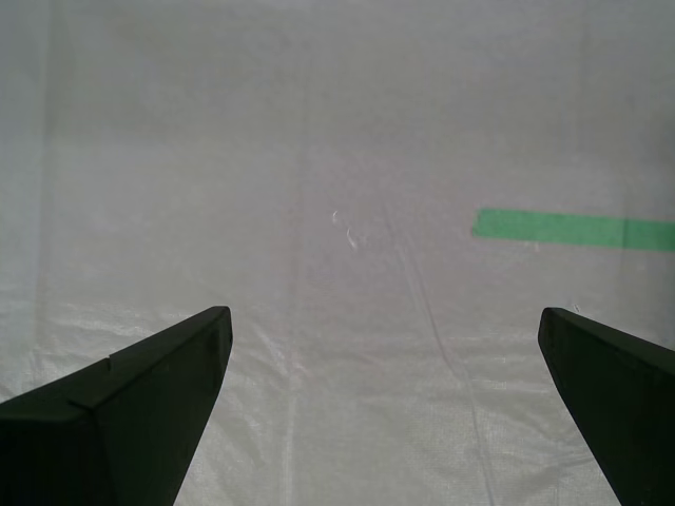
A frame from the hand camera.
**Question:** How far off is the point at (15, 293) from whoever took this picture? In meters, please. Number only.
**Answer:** 0.277

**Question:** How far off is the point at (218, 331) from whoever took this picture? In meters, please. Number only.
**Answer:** 0.097

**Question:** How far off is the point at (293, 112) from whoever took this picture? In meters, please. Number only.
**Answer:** 0.271

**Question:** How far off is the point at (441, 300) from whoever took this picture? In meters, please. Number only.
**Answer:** 0.265

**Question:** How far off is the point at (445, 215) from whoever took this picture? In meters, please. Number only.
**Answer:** 0.265

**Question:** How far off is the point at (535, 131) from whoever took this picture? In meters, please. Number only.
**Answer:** 0.262

